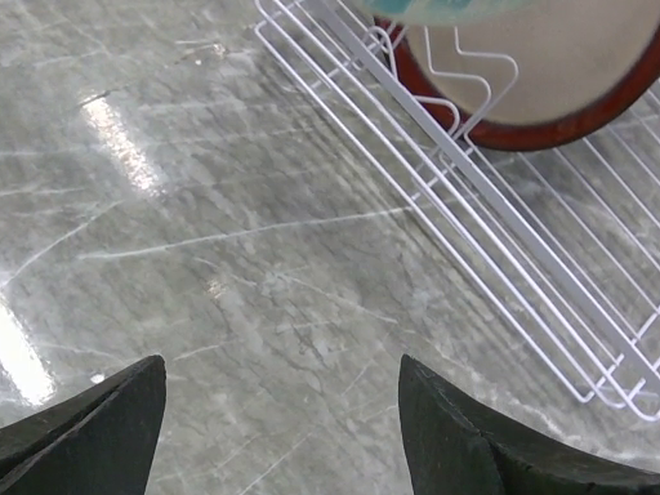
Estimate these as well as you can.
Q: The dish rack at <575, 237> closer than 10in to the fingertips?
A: Nope
